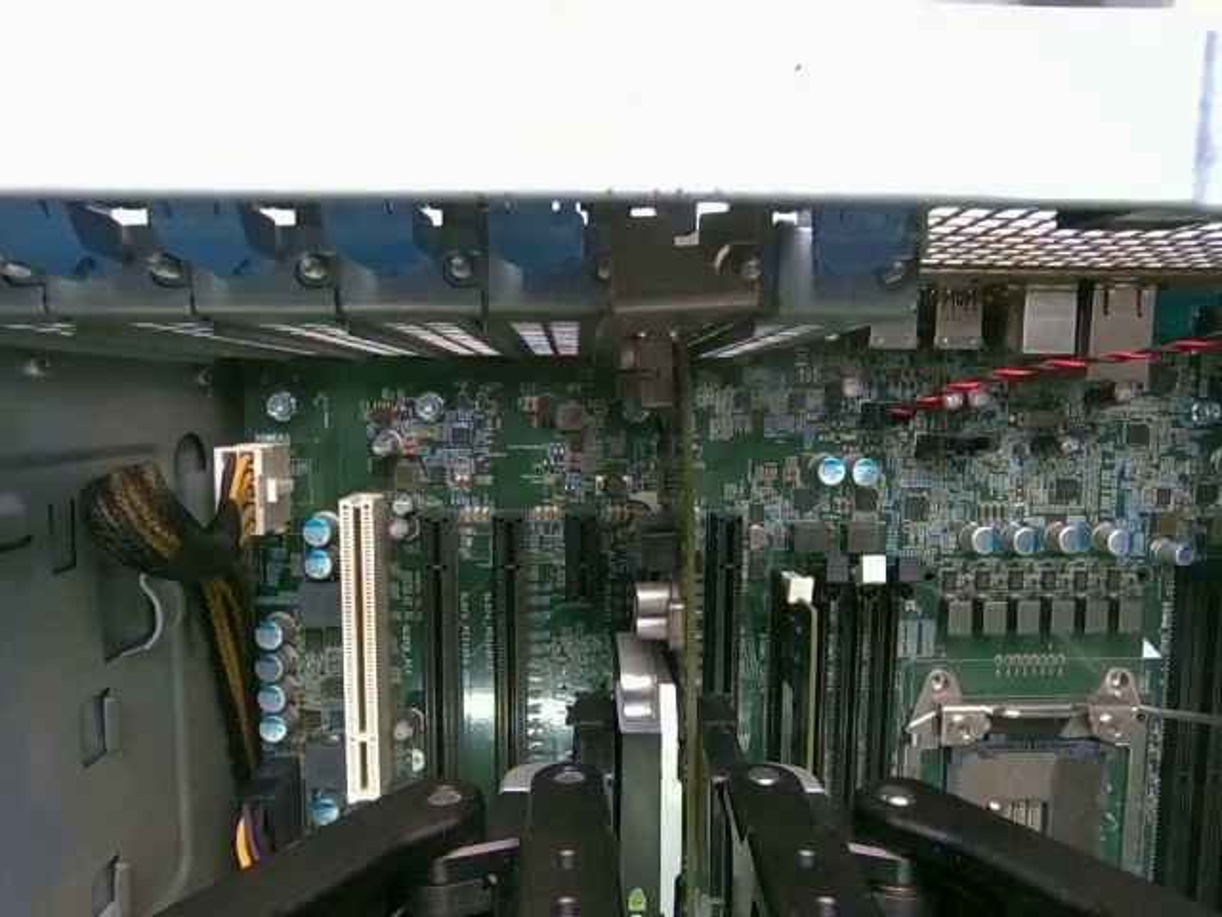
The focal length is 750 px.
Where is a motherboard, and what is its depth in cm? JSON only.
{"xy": [995, 533], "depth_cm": 22.3}
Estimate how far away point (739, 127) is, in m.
0.07
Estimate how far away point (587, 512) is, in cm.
21.9
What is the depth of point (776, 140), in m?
0.07
